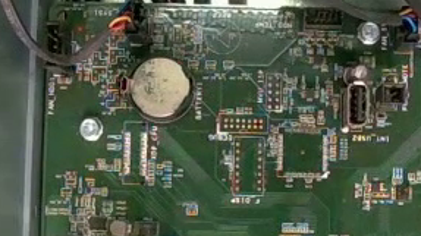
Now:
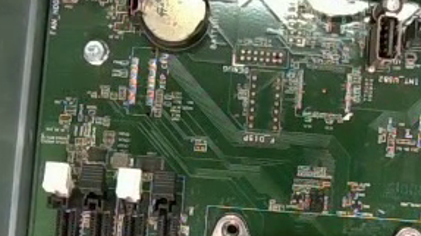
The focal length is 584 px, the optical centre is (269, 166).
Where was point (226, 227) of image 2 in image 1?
out of view
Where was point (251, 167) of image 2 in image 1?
[239, 227]
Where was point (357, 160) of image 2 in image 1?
[336, 215]
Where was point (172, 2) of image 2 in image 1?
[158, 80]
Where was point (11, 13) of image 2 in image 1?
[11, 104]
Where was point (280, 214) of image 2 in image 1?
out of view
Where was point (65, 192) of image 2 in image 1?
out of view
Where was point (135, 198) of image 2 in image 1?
out of view
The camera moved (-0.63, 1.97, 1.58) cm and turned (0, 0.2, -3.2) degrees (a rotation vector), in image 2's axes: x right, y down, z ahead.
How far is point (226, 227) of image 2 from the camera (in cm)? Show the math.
In image 1: out of view, so can't triangulate
Estimated depth: about 18.3 cm
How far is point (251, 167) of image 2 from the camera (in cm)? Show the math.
In image 1: (239, 227)
Lens distortion: small
Without the rotation = (239, 227) rotated by (0, -0.2, 3.2) degrees = (234, 225)
Parallax in y = 225 - 167 = 58 px
Pixels from centre = 225 - 166 = 59 px
Depth = (focal length * move down - pixels from centre * move ahead) / parallax = (584 * 1.97 - 59 * 1.58) / 58 = (1150.48 - 93.22) / 58 = 1057.26 / 58 = 18.2 cm
